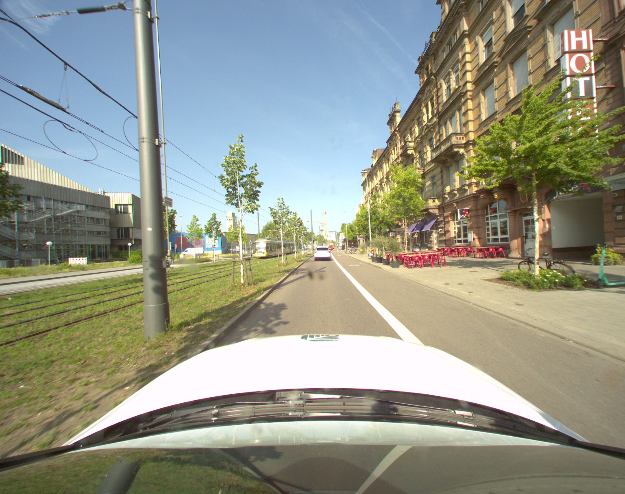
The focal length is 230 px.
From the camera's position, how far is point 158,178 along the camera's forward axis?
162 inches

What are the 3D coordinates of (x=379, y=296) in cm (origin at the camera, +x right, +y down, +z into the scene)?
(188, 151, 697)

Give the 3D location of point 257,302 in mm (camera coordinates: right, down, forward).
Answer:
(-1589, 1488, 6221)

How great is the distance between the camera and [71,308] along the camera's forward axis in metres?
7.21

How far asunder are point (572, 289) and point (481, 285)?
79.1 inches

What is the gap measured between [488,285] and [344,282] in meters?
4.98

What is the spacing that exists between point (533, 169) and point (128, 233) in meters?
81.2

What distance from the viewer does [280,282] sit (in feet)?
32.3

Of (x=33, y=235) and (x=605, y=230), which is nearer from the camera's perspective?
(x=605, y=230)

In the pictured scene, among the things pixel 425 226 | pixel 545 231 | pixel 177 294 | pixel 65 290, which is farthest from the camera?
pixel 425 226

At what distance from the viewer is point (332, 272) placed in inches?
551

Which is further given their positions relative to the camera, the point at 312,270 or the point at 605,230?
the point at 312,270

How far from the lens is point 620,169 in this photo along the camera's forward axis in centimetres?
902

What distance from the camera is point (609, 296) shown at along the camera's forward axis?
17.7 feet

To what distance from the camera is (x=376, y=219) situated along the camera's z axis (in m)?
29.8

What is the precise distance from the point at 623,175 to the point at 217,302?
550 inches

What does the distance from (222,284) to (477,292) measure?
371 inches

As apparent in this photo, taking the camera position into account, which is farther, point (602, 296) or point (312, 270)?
point (312, 270)

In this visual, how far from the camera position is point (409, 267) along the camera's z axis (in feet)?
43.9

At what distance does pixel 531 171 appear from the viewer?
762 cm

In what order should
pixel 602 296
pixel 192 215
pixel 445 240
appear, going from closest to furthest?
pixel 602 296 < pixel 445 240 < pixel 192 215

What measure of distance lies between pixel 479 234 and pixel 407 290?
12902 millimetres

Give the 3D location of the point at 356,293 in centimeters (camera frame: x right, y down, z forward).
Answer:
(128, 152, 751)
